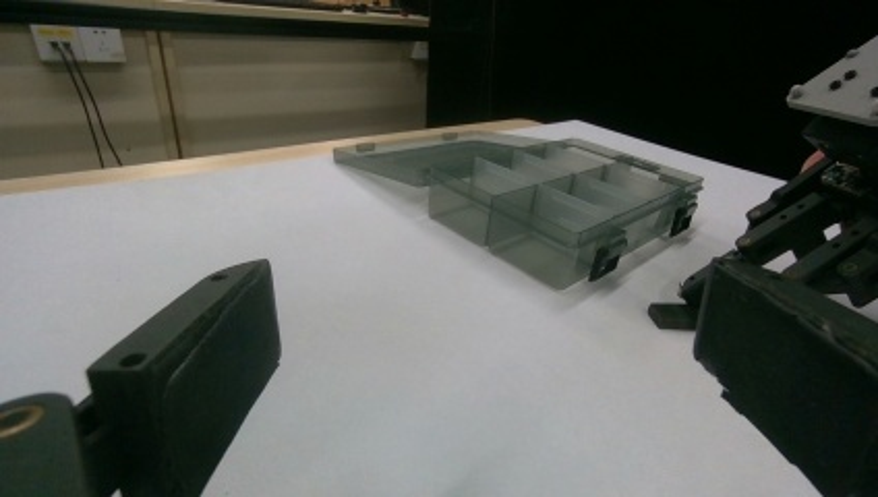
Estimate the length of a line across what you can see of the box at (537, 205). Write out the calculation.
Actual size ≈ 29.8 cm
Edge pixels: (344, 147), (653, 240)
Size in pixels = √((653 - 344)² + (240 - 147)²) = 323 px
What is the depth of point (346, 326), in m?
0.228
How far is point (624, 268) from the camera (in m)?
0.310
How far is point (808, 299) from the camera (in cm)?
7.3
